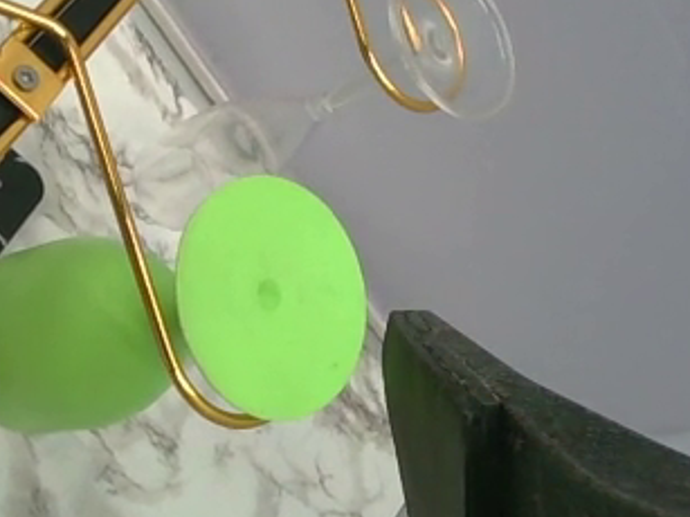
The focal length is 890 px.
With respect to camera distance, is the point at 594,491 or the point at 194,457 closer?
the point at 594,491

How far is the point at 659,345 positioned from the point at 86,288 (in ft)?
1.449

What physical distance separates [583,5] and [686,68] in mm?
66

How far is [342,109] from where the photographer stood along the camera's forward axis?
63.6 centimetres

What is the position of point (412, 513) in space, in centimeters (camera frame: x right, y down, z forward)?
(1.0, 3.8, 13.6)

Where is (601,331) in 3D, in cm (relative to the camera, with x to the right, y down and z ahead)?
(17.5, 5.0, 64.4)

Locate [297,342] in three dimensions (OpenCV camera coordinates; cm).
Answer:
(-1.4, 2.5, 26.3)

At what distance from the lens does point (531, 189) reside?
604 millimetres

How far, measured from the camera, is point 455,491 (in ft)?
0.366

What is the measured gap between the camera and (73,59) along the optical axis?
23.9cm

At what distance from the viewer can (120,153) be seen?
587 mm

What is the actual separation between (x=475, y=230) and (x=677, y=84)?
17.7 cm

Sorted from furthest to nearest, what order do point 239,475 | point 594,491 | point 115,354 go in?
1. point 239,475
2. point 115,354
3. point 594,491

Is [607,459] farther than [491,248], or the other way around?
[491,248]

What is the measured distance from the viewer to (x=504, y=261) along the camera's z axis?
64.9 centimetres

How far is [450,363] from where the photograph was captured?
0.119 metres

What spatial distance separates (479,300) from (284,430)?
0.176 metres

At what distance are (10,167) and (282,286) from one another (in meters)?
0.307

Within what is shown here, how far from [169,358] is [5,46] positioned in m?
0.096

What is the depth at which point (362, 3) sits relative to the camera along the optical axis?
0.576m

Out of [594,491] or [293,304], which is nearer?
[594,491]

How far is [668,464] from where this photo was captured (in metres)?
0.087

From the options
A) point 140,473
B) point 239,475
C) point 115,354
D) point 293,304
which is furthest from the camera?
point 239,475
